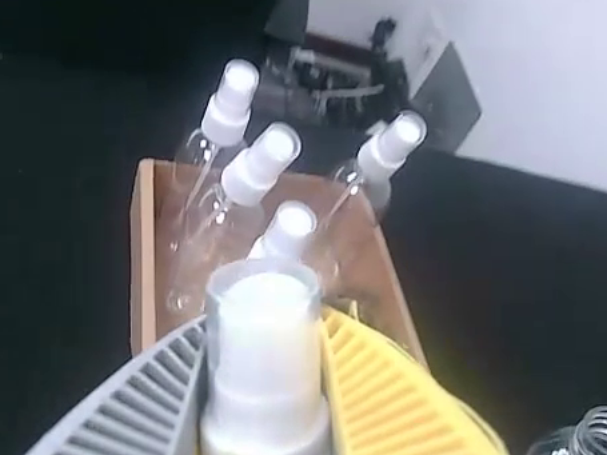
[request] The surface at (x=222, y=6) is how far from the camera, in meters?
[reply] 0.658
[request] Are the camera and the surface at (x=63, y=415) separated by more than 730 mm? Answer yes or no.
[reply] No
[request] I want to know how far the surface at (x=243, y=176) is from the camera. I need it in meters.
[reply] 0.287
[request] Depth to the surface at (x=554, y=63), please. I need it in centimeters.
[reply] 113.3
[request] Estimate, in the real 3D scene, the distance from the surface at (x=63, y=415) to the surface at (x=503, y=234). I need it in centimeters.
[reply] 38.4
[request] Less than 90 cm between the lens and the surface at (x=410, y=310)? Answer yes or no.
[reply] Yes
